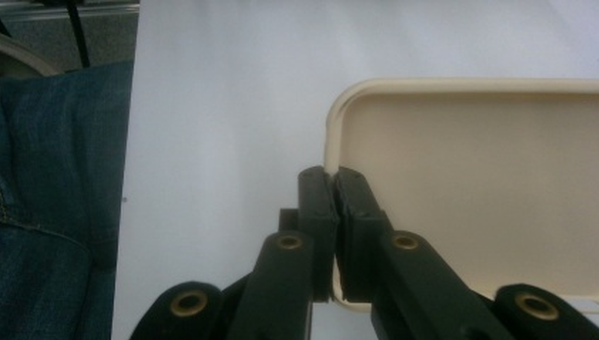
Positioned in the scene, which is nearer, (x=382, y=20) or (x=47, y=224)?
(x=47, y=224)

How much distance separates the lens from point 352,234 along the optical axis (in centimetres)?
6.7

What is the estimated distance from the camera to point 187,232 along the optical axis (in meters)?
0.183

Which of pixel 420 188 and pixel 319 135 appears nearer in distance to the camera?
pixel 420 188

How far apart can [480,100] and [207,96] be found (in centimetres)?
18.5

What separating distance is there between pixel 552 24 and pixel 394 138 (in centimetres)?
30.7

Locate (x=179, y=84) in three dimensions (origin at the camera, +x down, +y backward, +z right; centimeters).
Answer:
(-6.3, -22.8, -8.8)

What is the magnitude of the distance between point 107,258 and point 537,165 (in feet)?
1.024

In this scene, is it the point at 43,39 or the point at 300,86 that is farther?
the point at 43,39

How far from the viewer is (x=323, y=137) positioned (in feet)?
0.711

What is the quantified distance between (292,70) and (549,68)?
218 mm

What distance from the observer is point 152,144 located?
206 millimetres

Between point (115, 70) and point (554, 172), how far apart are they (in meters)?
0.333

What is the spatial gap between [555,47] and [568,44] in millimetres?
14

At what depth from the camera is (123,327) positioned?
15.9 centimetres

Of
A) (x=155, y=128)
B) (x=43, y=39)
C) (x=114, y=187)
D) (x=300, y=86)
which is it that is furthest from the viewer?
(x=43, y=39)

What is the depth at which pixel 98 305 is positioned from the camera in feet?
0.726

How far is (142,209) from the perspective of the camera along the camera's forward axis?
0.187 meters

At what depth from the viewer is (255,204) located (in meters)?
0.193

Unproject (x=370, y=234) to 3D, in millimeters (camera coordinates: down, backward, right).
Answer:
(14, -66, 15)

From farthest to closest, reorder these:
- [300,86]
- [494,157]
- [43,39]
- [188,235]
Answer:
[43,39]
[300,86]
[188,235]
[494,157]

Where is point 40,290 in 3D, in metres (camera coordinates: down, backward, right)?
(0.081, -0.205, -0.172)

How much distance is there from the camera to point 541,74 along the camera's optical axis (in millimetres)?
256
